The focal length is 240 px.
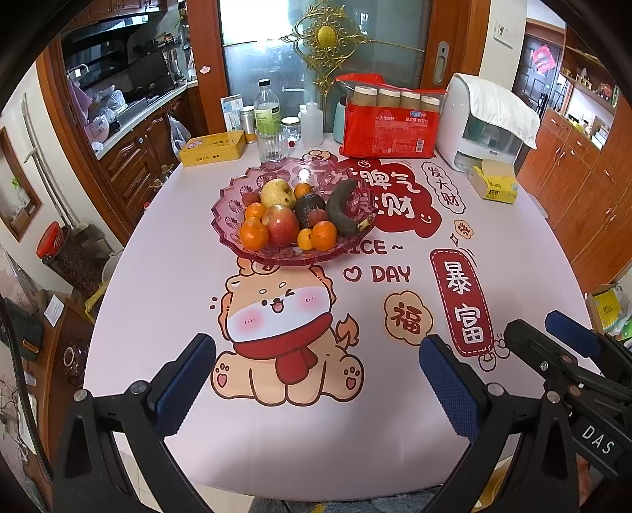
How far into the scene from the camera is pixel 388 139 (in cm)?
54.6

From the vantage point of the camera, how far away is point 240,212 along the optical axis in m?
0.419

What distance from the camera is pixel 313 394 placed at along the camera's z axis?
0.931ft

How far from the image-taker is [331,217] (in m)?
0.381

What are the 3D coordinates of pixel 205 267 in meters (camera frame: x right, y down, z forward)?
(-0.190, -0.001, 0.394)

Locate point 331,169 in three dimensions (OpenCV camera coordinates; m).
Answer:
(0.033, -0.195, 0.455)

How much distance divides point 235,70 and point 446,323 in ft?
2.762

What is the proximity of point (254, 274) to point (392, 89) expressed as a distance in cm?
54.2

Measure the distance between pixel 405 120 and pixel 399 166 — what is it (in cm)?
13.0

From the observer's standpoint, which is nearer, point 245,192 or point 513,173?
point 245,192

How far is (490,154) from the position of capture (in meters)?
0.496

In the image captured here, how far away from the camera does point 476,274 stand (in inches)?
15.30

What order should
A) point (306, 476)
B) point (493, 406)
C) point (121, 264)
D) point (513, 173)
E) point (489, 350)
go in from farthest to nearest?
1. point (513, 173)
2. point (121, 264)
3. point (489, 350)
4. point (306, 476)
5. point (493, 406)

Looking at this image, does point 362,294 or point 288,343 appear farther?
point 362,294

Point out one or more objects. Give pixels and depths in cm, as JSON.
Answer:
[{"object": "blackened banana", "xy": [342, 208], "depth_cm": 39.6}, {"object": "red apple", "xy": [280, 225], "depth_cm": 36.9}, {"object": "pear", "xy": [277, 192], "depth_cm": 40.5}, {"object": "worktop", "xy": [166, 299], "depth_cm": 35.7}, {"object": "dark avocado", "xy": [310, 204], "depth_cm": 40.3}, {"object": "pink fruit bowl", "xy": [224, 197], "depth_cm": 40.3}]

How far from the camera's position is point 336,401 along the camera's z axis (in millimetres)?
278

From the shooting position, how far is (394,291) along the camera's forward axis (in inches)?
14.55

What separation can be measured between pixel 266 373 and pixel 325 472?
0.157m
